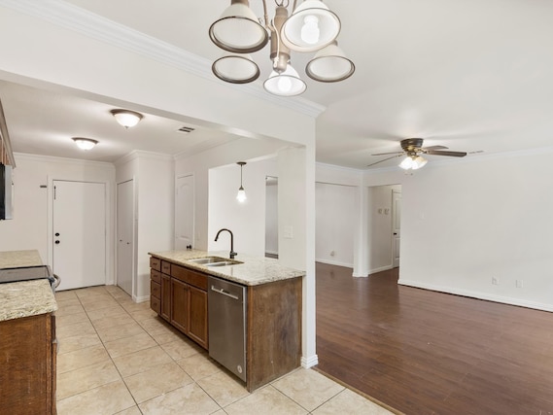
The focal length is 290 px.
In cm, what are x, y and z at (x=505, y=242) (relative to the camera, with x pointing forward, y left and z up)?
(466, -367, -56)

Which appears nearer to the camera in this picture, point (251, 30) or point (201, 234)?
point (251, 30)

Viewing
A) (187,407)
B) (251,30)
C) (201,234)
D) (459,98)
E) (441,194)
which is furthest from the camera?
(441,194)

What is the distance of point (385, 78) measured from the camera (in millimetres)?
2169

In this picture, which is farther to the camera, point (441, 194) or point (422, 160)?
point (441, 194)

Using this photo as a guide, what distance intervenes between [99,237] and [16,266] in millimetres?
2945

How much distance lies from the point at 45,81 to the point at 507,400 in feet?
11.9

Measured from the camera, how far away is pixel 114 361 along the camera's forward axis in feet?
9.07

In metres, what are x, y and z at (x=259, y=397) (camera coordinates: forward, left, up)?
(2.20, 0.12, -1.43)

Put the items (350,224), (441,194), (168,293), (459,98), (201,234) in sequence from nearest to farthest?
(459,98), (168,293), (201,234), (441,194), (350,224)

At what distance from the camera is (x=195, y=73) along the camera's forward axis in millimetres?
1956

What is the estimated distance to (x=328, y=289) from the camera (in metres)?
5.43

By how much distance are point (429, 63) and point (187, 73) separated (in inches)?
63.5

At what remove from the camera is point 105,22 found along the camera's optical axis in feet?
5.02

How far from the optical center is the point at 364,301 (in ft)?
15.2

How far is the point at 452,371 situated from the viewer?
2600mm

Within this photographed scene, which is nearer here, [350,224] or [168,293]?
[168,293]

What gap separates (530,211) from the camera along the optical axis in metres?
4.43

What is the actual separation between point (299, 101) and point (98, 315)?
3801mm

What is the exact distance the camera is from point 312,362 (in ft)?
8.78

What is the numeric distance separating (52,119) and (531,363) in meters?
5.28

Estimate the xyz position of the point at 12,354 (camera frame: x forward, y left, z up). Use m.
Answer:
(1.37, 1.23, -0.68)

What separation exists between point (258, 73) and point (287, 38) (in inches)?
11.4
